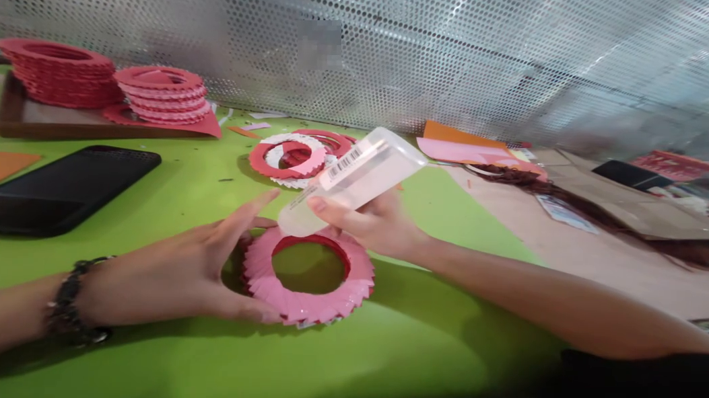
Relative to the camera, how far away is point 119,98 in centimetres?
29.6

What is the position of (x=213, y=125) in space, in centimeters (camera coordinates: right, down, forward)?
(-25.4, -17.7, 34.6)

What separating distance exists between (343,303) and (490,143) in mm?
809

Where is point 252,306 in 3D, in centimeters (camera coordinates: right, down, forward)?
(-6.3, 8.9, 12.4)

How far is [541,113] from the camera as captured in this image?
3.789 ft

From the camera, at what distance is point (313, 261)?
0.195 m

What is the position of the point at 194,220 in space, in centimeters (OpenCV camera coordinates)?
(-16.2, 2.9, 19.1)

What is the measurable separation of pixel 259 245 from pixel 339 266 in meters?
0.078

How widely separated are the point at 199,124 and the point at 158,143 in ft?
0.259

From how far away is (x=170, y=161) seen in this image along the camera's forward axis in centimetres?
25.6

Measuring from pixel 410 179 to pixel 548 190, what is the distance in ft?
1.228

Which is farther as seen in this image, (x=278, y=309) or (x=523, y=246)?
(x=523, y=246)

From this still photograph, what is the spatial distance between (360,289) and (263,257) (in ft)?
0.271

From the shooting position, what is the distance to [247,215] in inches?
5.86

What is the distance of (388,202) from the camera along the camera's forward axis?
165 mm

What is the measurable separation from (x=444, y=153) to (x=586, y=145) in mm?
1227

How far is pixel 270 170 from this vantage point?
0.931ft

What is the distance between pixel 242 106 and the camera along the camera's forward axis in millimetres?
505

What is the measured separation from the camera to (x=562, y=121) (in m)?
1.214
